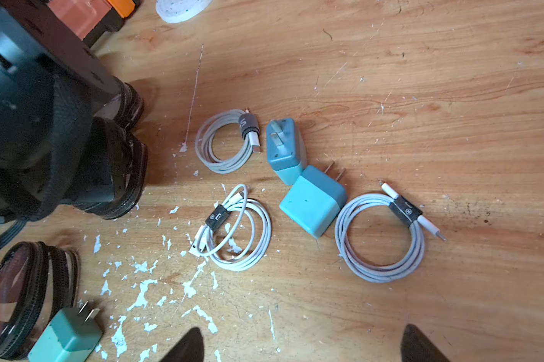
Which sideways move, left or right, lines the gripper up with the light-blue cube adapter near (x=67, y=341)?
Left.
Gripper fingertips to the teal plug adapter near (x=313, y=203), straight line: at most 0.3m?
Yes.
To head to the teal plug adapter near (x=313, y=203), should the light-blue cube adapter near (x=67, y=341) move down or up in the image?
Up.
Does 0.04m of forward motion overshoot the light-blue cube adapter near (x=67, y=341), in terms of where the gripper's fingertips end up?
No.
